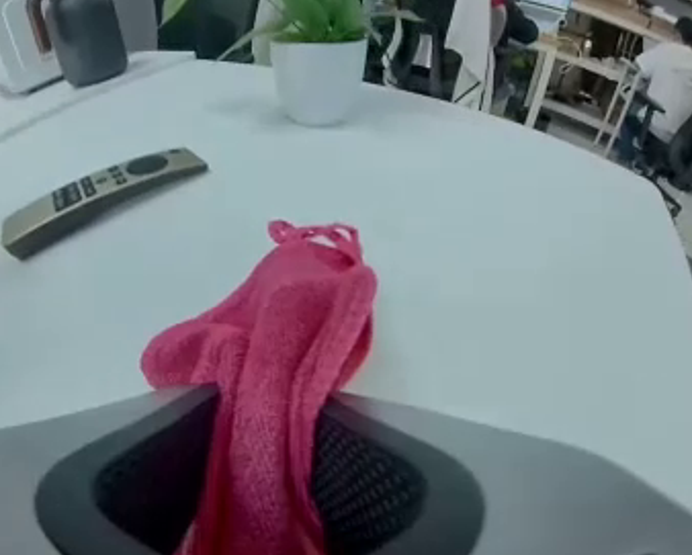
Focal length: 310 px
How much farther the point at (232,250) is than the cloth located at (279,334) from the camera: 7.4cm.
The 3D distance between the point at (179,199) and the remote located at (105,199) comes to 5.7cm.
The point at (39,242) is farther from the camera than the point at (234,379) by 5.2cm.
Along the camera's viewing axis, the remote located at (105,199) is 17.7cm out.
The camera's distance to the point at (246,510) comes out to 8.3cm.
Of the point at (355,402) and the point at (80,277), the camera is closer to the point at (355,402).
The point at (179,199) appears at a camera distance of 20.1cm.
